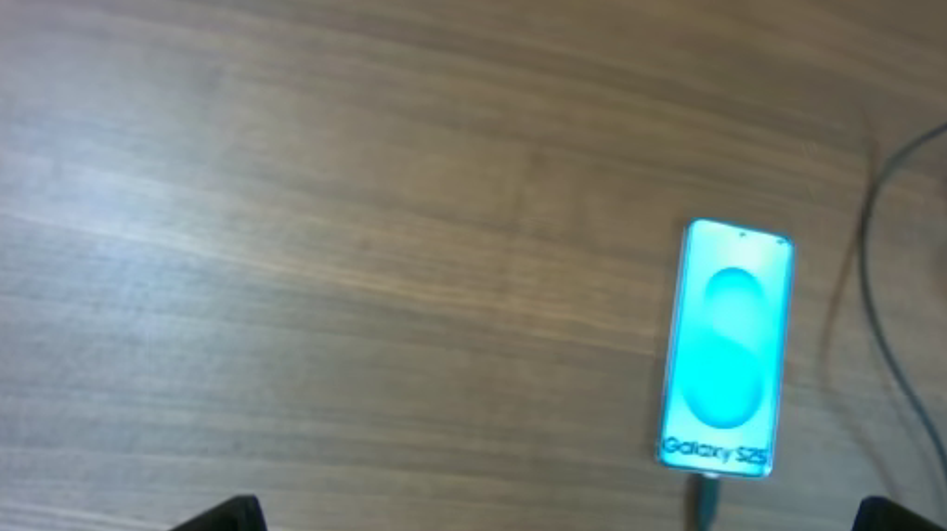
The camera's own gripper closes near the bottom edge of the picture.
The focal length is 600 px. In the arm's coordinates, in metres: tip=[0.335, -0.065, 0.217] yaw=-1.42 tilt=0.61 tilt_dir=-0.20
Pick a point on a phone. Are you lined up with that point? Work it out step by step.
Phone: pixel (723, 377)
Spot straight below the gripper: (459, 424)
Error right in the image ≈ 0.150 m
Error up in the image ≈ 0.026 m
Image right, in the arm's axes = (cos(yaw), sin(yaw)) = (cos(-1.42), sin(-1.42)) = (0.150, -0.989)
Image up, in the arm's axes = (-sin(yaw), cos(yaw)) = (0.989, 0.150)
Move = error right * image right + error up * image up = 0.150 * (0.150, -0.989) + 0.026 * (0.989, 0.150) = (0.048, -0.144) m
New position = tip + move = (0.335, -0.065) + (0.048, -0.144) = (0.383, -0.209) m
Length of the move = sqrt(0.048^2 + (-0.144)^2) = 0.152 m
Lined up (within 0.02 m)? 0.152 >= 0.02, so no
